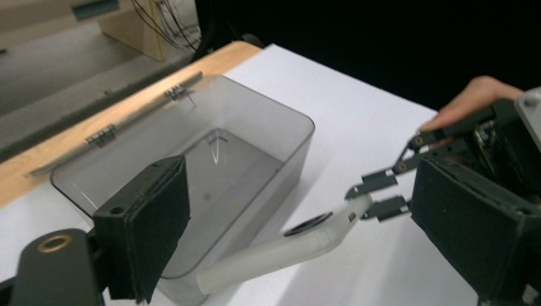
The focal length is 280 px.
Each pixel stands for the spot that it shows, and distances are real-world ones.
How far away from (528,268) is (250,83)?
513mm

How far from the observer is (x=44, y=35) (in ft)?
3.71

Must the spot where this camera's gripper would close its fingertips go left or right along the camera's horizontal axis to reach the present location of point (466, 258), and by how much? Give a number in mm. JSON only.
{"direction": "right", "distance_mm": 42}

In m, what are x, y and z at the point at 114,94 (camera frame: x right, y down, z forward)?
(-0.799, -0.297, 1.404)

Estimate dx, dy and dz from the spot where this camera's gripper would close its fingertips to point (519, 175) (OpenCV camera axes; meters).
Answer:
(0.146, 0.006, 0.059)

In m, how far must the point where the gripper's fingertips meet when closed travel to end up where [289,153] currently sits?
0.28

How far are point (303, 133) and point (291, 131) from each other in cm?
1.8

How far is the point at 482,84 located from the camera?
0.631ft

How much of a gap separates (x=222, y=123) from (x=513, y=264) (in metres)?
0.41

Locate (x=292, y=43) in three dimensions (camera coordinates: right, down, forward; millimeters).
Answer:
(96, -478, 1211)

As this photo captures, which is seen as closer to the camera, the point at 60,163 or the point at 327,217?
the point at 327,217

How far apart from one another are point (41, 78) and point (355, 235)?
1765mm

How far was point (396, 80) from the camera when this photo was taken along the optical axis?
102.1 cm

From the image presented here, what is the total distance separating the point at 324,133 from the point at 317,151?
0.04 m

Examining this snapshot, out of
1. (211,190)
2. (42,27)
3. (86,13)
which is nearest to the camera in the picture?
(211,190)

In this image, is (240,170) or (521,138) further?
(240,170)

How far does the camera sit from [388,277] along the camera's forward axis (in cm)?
31.0

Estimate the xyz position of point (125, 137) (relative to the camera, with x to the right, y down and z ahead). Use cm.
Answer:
(-16.2, -1.8, 30.9)

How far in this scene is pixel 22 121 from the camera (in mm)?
1227

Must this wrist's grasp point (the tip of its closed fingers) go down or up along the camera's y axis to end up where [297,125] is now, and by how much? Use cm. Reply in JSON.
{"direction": "up", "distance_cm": 4.2}

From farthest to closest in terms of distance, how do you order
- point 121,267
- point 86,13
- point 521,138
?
1. point 86,13
2. point 521,138
3. point 121,267

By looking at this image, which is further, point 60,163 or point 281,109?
point 281,109

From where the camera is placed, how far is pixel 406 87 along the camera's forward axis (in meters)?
1.01

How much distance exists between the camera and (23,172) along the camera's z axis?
0.38 m

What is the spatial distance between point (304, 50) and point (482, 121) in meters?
1.09

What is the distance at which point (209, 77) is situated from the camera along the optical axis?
1.242 feet

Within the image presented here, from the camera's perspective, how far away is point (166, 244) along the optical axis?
0.262 ft
